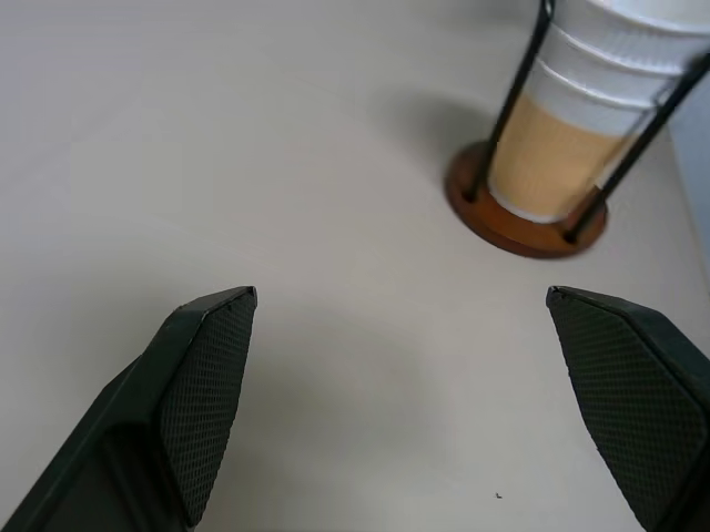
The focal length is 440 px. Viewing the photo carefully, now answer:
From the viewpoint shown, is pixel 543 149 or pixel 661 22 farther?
pixel 543 149

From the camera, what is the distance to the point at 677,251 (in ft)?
0.947

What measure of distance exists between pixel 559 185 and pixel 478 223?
0.051 meters

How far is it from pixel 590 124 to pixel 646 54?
0.039 meters

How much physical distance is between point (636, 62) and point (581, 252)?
12.2 centimetres

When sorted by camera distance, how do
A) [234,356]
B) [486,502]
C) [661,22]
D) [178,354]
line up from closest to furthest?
1. [178,354]
2. [234,356]
3. [486,502]
4. [661,22]

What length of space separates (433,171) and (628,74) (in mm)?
133

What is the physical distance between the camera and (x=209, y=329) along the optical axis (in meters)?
0.075

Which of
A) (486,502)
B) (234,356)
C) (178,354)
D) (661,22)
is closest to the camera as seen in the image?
(178,354)

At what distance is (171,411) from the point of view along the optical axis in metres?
0.061

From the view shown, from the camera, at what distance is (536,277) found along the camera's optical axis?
0.262 meters

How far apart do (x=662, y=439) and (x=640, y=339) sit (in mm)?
15

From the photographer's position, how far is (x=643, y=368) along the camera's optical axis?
6.8 cm

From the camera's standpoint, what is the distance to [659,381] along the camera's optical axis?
65 mm

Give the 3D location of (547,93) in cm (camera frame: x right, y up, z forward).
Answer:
(9.8, 8.9, 22.0)

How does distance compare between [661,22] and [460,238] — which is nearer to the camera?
[661,22]

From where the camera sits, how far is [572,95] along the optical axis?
213 mm

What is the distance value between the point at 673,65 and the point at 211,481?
23.8cm

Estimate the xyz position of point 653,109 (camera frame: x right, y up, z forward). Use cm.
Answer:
(14.5, 7.7, 21.0)

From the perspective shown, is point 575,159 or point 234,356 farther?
point 575,159

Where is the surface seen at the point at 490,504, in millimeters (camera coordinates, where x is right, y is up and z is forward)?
(43, -76, 138)

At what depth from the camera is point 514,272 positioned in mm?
262

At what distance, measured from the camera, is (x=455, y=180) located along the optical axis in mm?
296
